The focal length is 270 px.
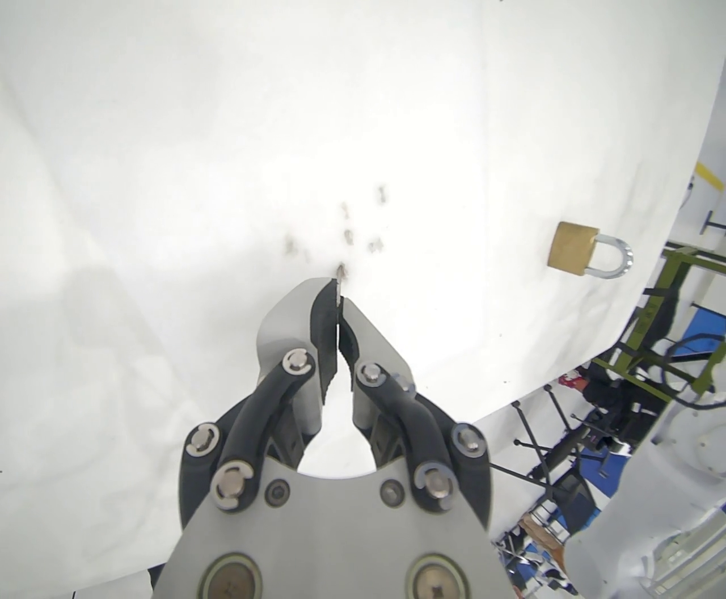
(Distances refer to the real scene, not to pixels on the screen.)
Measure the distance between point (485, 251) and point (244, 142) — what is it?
18.9 centimetres

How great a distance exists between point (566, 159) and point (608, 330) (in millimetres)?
403

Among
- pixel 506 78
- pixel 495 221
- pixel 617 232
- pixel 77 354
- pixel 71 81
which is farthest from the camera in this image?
pixel 617 232

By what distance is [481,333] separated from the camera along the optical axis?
26.7 cm

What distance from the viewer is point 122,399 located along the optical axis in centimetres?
13.7

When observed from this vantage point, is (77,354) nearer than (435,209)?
Yes

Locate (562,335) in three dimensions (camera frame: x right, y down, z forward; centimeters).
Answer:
(30.4, 4.6, 36.5)

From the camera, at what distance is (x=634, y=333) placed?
126.3 cm

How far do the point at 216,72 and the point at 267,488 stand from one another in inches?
5.52

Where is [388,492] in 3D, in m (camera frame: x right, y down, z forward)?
(0.010, 0.042, 0.058)

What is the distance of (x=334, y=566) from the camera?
0.047 metres

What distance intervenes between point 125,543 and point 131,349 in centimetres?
17.6

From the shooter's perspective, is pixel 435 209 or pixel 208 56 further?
pixel 435 209

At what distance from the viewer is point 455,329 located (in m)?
0.243

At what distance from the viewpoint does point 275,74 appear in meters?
0.107

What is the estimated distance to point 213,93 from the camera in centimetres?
10.2

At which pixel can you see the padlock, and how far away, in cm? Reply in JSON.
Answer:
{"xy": [575, 249], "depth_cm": 24.1}

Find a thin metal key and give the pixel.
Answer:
[340, 278]

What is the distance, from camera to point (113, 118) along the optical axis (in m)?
0.091
